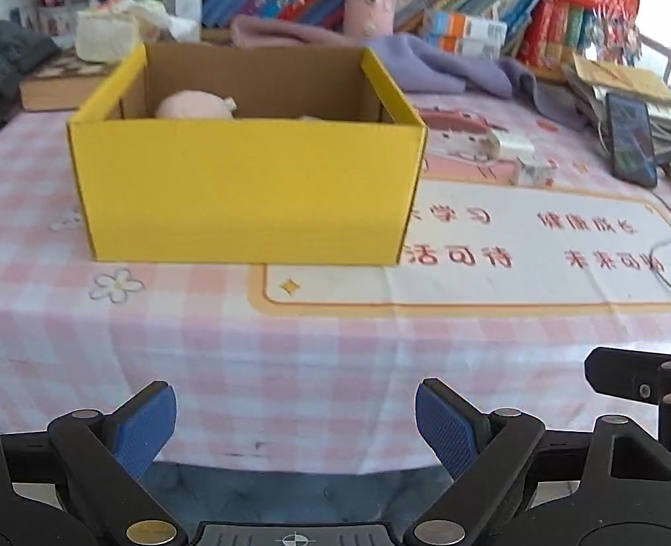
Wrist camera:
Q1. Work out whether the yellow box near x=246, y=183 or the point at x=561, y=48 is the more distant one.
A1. The point at x=561, y=48.

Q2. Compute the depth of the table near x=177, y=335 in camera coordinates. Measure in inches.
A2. Roughly 12.4 inches.

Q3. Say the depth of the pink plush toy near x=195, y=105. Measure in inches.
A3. Roughly 16.6 inches.

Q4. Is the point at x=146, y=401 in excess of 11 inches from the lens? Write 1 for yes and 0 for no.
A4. 0

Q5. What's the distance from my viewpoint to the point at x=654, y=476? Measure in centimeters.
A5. Roughly 7.2 centimeters.

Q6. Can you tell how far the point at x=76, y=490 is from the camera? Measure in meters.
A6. Roughly 0.068 meters.

